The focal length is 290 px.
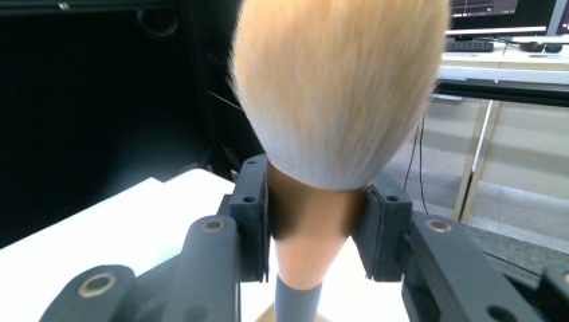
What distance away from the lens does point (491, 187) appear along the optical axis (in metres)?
1.227

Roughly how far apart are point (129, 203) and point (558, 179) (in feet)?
4.566

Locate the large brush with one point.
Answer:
[316,227]

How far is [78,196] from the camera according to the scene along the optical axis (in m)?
1.170

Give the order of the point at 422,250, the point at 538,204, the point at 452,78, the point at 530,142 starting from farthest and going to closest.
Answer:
1. the point at 538,204
2. the point at 530,142
3. the point at 452,78
4. the point at 422,250

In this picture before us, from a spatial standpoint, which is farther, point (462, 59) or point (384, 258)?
point (462, 59)

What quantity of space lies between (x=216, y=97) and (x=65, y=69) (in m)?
0.589

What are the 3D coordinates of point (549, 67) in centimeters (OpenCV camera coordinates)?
(83.1, -29.3, 90.4)

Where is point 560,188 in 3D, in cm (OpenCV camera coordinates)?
(102.3, 10.0, 106.9)

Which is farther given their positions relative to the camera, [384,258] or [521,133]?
[521,133]

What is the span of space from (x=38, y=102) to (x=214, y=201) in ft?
3.076

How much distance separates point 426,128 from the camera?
4.070 feet

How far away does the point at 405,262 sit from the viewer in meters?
0.072

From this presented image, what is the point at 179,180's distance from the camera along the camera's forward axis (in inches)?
23.45

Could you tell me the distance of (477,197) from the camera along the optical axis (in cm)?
130.1

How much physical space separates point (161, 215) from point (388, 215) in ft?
1.505

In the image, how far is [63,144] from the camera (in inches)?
42.85

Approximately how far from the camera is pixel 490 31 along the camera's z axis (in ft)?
4.175
